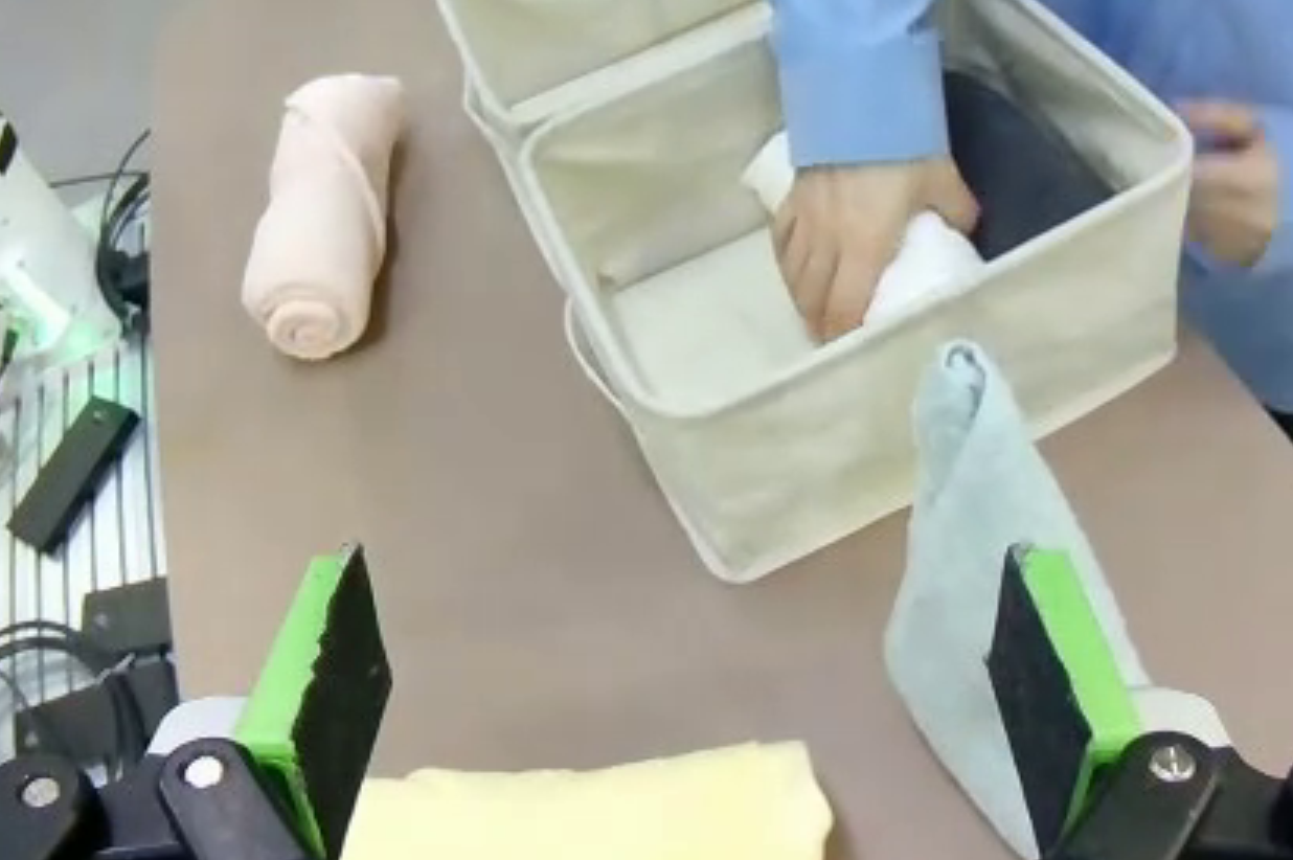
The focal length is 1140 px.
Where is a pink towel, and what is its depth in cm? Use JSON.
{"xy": [324, 233], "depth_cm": 68.4}
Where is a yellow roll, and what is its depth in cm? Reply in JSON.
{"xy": [679, 855], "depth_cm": 39.9}
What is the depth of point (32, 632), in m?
0.756
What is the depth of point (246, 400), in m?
0.707
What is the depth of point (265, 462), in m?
0.668
